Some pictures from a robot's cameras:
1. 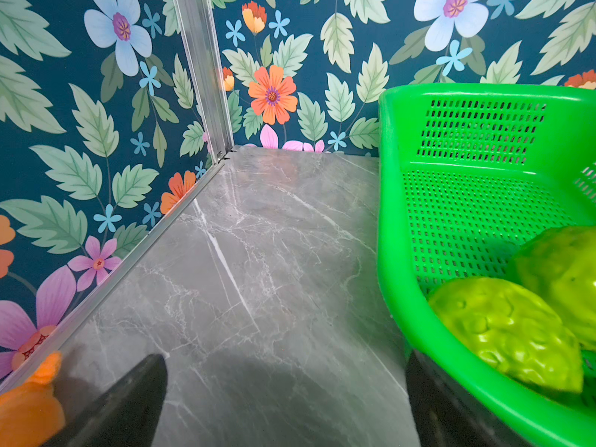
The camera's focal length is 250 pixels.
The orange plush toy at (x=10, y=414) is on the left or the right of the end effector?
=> left
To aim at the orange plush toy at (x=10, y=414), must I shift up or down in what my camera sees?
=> down
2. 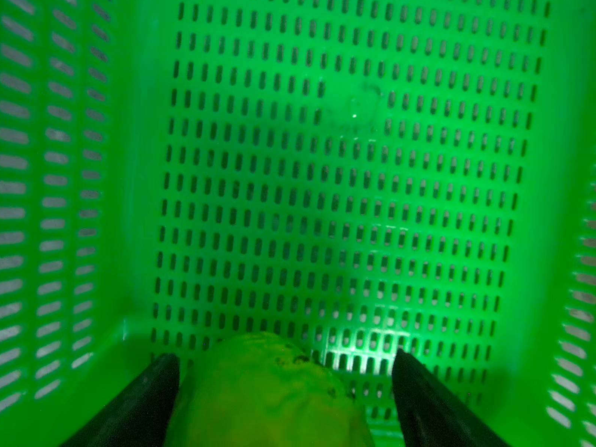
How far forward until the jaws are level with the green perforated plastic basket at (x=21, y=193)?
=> around 16mm
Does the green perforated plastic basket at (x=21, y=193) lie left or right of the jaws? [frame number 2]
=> left
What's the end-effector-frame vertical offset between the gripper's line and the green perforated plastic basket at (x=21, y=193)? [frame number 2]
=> up by 59mm
